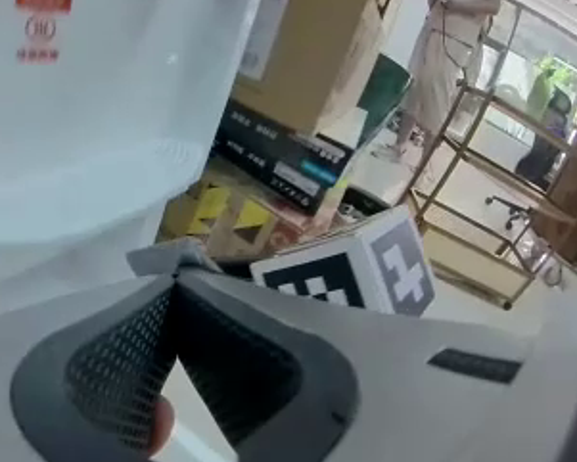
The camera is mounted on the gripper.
[request] Which sits in front relative to the camera, the spot at pixel (119,123) or the spot at pixel (150,192)?
[reply] the spot at pixel (119,123)
[request] how far away is the spot at pixel (150,192) from the spot at pixel (114,161)
Use cm.
[reply] 4.3 cm
[request] How far into the scene is the spot at pixel (129,359), counting from the camera in cm?
[reply] 8.2 cm
